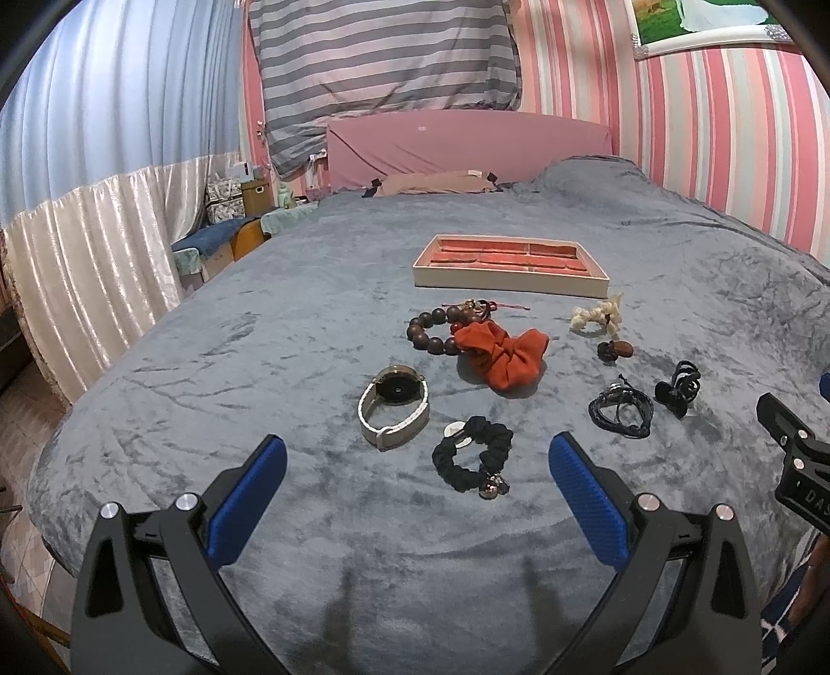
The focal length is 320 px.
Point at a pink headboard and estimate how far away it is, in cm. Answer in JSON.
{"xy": [514, 146], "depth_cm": 175.6}
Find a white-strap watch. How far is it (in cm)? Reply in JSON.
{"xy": [399, 385], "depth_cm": 30.0}
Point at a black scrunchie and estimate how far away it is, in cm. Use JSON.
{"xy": [497, 436], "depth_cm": 24.2}
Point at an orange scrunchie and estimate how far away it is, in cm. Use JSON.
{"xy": [508, 362], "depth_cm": 29.8}
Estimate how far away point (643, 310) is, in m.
0.43
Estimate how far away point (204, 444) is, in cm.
24.9
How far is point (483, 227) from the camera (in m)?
0.90
